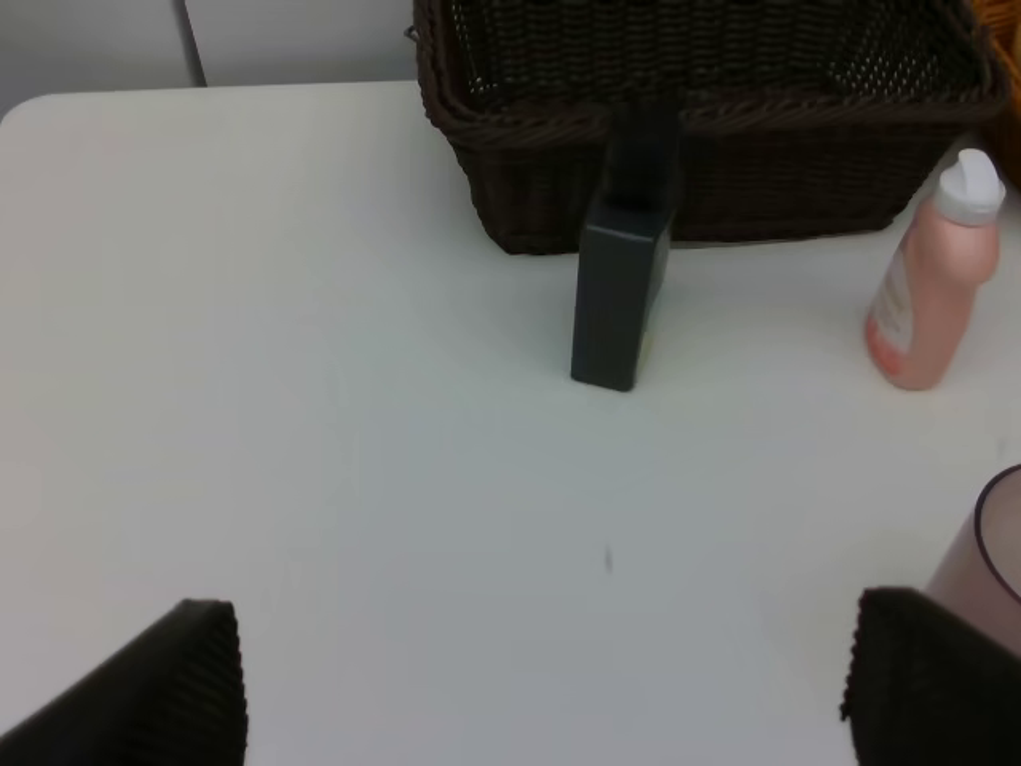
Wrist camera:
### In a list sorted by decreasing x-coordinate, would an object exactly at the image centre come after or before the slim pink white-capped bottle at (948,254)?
After

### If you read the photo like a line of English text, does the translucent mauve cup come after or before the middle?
After

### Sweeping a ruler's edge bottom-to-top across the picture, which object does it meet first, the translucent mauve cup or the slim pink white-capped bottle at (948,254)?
The translucent mauve cup

